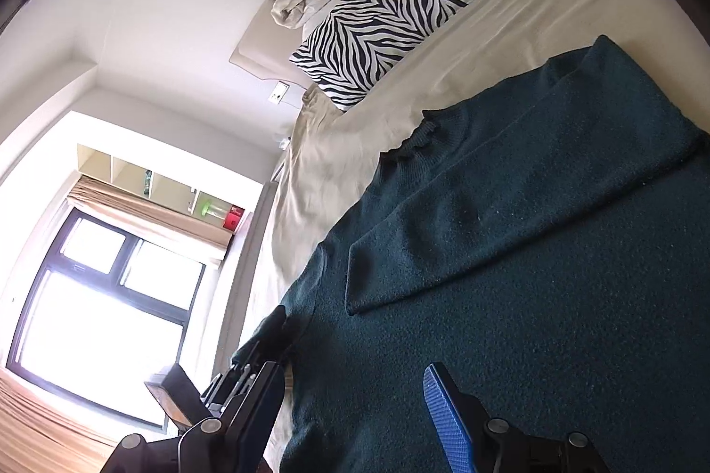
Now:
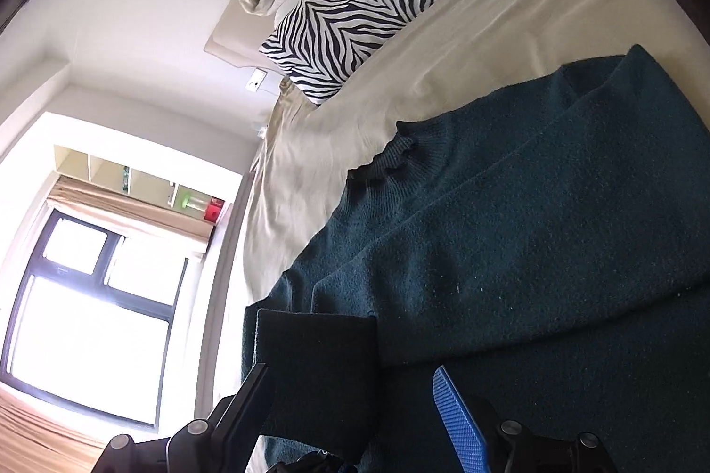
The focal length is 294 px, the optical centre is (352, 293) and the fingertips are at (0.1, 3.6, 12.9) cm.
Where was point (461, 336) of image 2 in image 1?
[485, 247]
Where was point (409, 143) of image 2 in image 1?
[432, 127]
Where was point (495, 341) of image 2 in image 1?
[512, 240]
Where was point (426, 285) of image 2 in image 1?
[453, 219]
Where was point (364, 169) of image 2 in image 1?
[394, 151]
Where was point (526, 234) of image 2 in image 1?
[526, 170]
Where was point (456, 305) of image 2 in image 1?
[479, 228]
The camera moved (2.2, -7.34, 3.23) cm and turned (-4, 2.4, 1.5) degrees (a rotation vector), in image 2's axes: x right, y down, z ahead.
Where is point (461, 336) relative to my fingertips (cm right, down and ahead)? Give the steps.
Match in image 1: (485, 247)
Lens distortion: small
With the camera's turn undone = (485, 247) rotated by (4, -2.4, -1.5) degrees = (471, 223)
Shift in y = 223 - 336 = -113 px
Pixels from centre = 223 - 293 = -70 px
Depth = (focal length · move down - pixels from centre · move ahead) / shift = (294 · (-7.34) - (-70) · 3.23) / (-113) = (-2157.96 - (-226.1)) / (-113) = -1931.86 / (-113) = 17.1 cm
Right of the camera ≈ 6.7 cm
Down from the camera ≈ 2.7 cm
From the fingertips = (right, down, depth) - fingertips = (6.7, 2.7, 17.1) - (0.1, 3.6, 12.9) = (6.6, -0.9, 4.2) cm
Would closing now pinch that exact spot? no
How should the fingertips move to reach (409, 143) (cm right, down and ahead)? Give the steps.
Match in image 1: (432, 127)
Lens distortion: too large to triangulate
Depth ≈ 24.4 cm
Right of the camera ≈ 5.3 cm
Down from the camera ≈ -13.9 cm
From the fingertips = (right, down, depth) - fingertips = (5.3, -13.9, 24.4) - (0.1, 3.6, 12.9) = (5.2, -17.5, 11.5) cm
Would closing now pinch that exact spot? no
